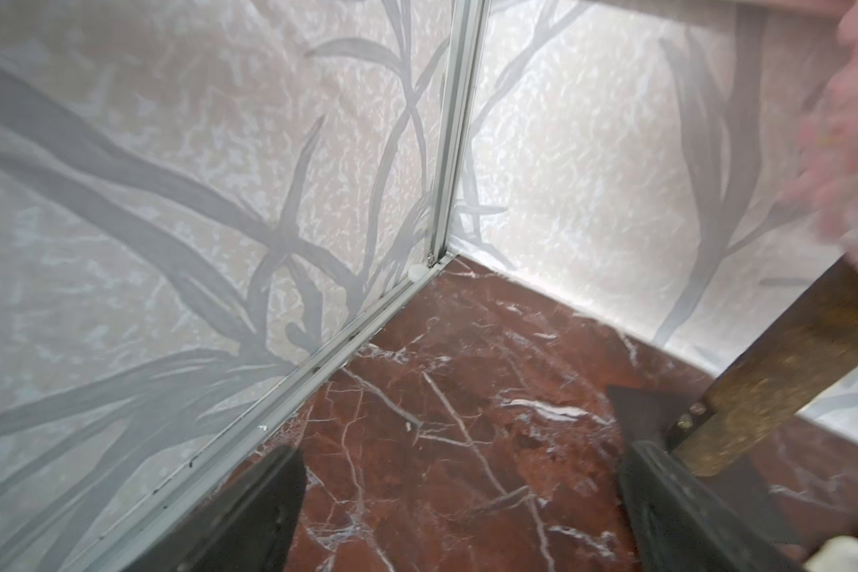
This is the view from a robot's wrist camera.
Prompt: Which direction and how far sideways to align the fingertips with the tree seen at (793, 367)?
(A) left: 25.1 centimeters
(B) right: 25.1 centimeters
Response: B

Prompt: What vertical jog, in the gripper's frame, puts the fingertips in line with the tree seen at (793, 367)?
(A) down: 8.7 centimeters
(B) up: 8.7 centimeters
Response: A

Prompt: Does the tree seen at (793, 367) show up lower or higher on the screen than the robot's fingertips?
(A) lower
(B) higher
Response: B

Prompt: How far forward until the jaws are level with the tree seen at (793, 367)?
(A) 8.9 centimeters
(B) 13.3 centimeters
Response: B

